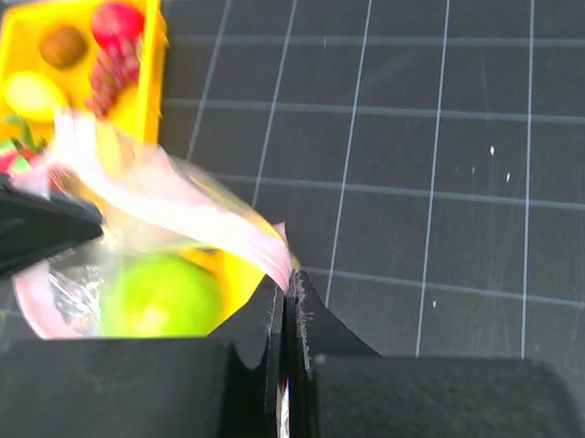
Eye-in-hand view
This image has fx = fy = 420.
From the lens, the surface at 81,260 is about 21.2cm away.
